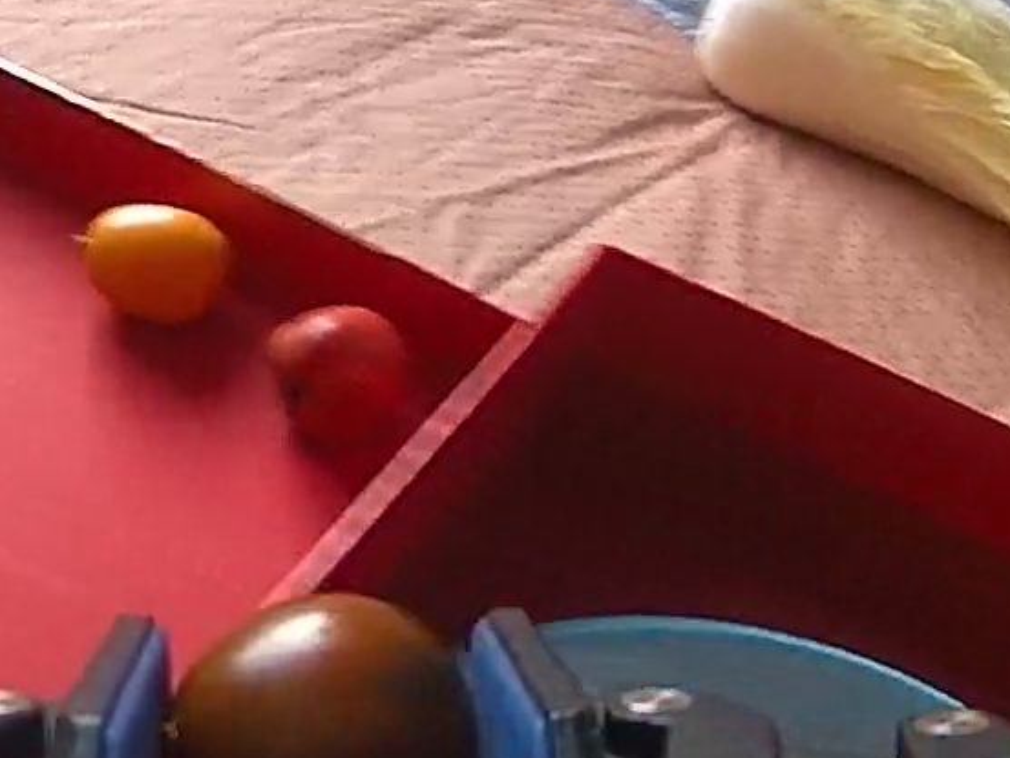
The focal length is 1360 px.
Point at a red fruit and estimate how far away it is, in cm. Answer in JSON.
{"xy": [346, 366], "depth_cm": 32.8}
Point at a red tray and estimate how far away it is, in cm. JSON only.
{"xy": [660, 448], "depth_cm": 31.7}
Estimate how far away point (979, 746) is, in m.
0.084
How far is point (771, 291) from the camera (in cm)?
40.4
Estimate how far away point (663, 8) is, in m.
0.560
